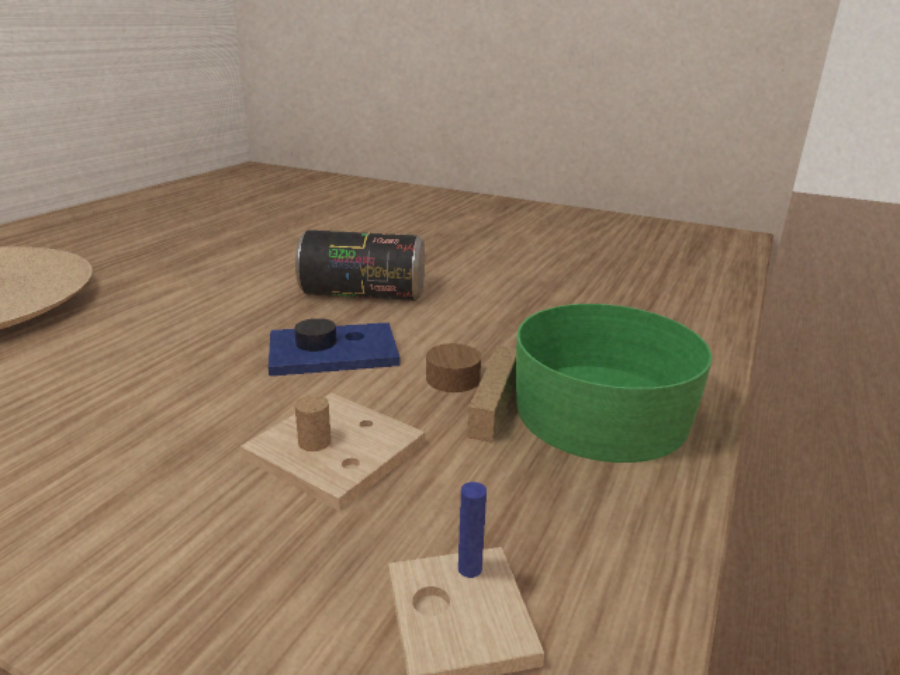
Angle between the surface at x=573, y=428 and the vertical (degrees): 5 deg
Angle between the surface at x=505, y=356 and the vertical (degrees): 90 deg
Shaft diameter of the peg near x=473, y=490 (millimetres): 13 mm
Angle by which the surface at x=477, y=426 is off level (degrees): 90 deg
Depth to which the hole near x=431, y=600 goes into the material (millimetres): 6 mm
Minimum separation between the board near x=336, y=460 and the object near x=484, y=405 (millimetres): 30 mm
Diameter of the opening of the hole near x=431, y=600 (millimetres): 18 mm
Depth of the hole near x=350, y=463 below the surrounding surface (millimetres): 5 mm
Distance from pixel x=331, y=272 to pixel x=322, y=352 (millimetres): 121 mm
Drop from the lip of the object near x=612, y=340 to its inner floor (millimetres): 55 mm
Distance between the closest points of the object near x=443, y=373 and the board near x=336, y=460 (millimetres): 65 mm
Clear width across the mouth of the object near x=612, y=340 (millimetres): 132 mm
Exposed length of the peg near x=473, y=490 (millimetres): 51 mm
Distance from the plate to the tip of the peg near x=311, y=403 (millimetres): 30 mm
